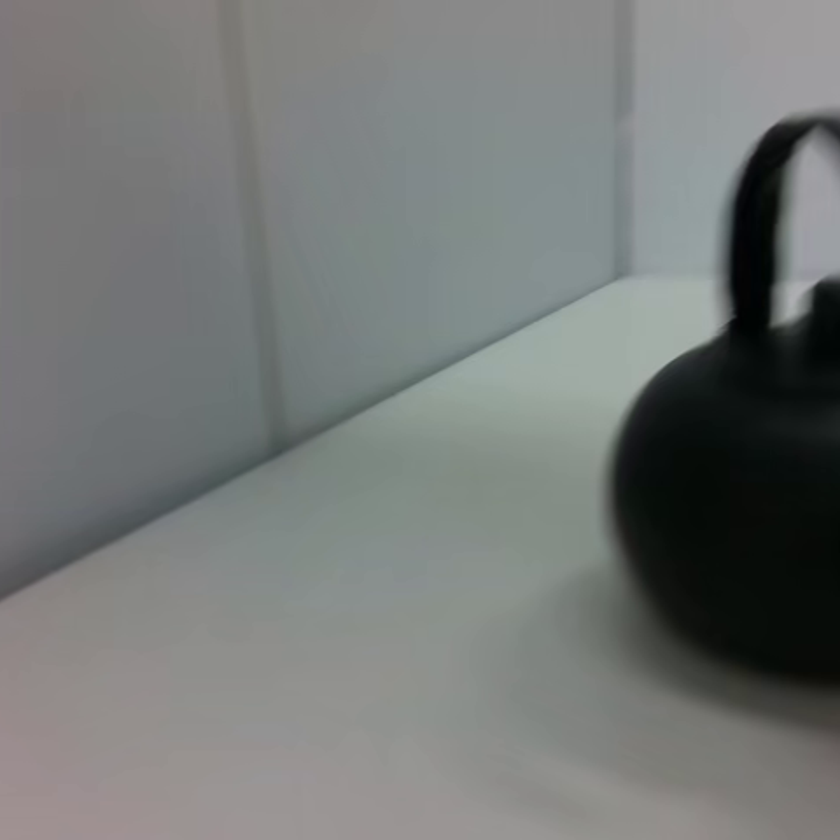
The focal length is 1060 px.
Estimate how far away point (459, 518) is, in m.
0.449
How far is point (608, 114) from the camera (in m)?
0.780
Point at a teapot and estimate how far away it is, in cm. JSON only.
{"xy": [797, 527], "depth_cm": 28.2}
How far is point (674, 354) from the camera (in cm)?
63.5
